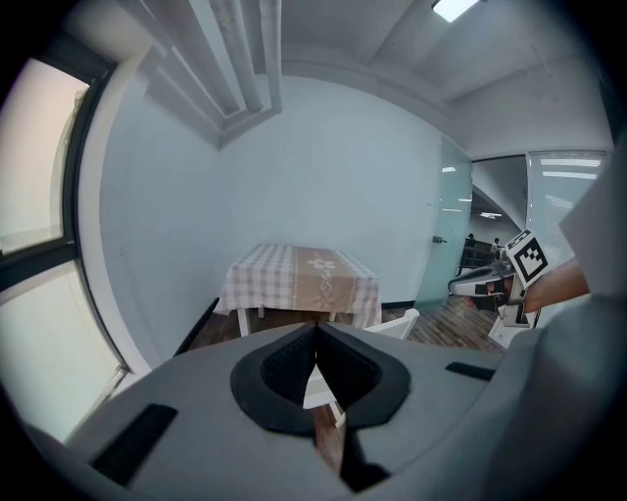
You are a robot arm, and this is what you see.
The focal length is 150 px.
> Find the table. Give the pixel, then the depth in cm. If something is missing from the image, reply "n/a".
298,280, 73.3 centimetres
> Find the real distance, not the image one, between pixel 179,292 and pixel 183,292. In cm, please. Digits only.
4.4
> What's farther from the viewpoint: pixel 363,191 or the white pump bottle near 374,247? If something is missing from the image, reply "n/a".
n/a
